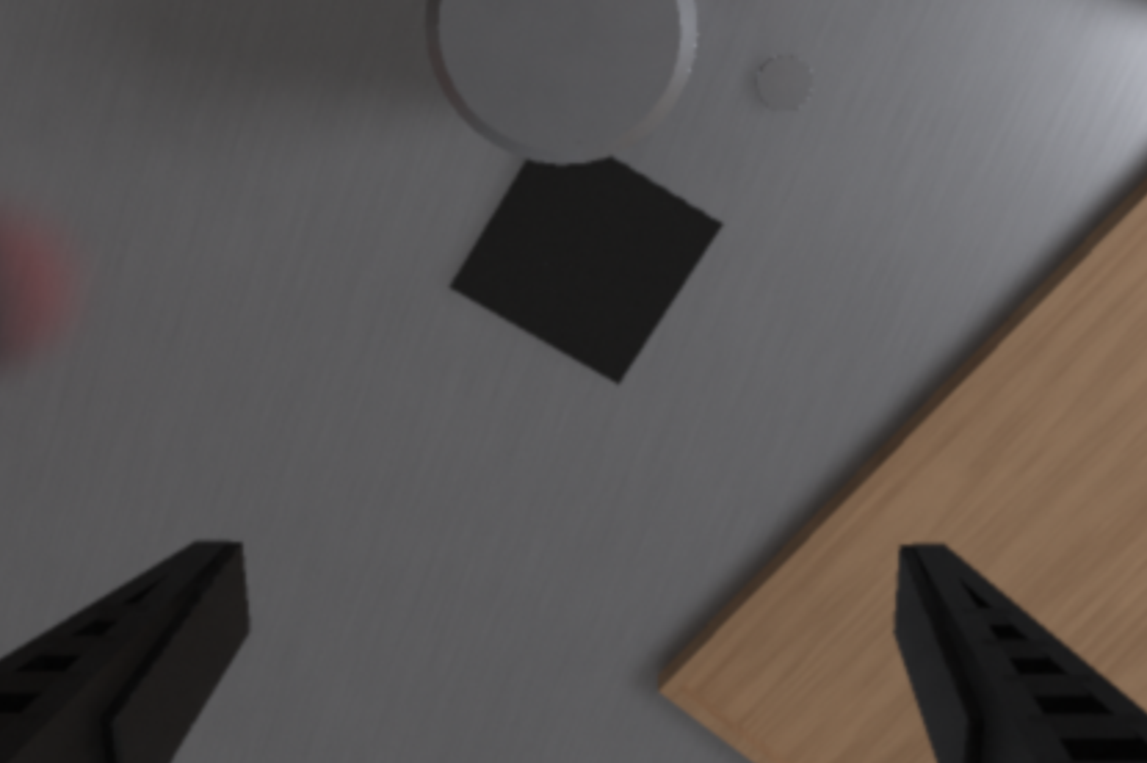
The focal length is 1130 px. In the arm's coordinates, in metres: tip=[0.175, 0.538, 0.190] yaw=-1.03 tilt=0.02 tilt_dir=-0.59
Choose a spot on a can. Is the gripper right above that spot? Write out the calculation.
Can: pixel (562, 26)
Where the gripper would land: (620, 166)
Error right in the image ≈ -0.012 m
Error up in the image ≈ 0.056 m
Image right, in the arm's axes = (cos(yaw), sin(yaw)) = (cos(-1.03), sin(-1.03)) = (0.515, -0.857)
Image up, in the arm's axes = (-sin(yaw), cos(yaw)) = (0.857, 0.515)
Move = error right × image right + error up × image up = -0.012 × (0.515, -0.857) + 0.056 × (0.857, 0.515) = (0.042, 0.039) m
New position = tip + move = (0.175, 0.538) + (0.042, 0.039) = (0.217, 0.577) m
Length of the move = √(0.042² + 0.039²) = 0.057 m
Lined up (within 0.02 m)? 0.057 ≥ 0.02, so no
